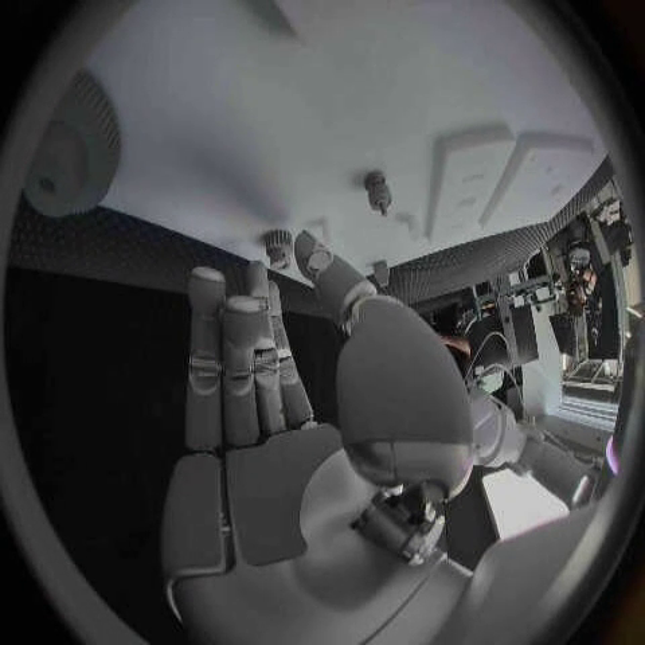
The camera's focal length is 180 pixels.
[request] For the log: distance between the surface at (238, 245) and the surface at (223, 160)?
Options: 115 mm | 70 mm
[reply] 70 mm
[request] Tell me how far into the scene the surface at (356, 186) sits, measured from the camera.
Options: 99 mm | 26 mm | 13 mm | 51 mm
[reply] 99 mm
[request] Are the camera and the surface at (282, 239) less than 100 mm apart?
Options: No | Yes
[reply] No
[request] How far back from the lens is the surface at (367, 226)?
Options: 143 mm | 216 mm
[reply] 143 mm
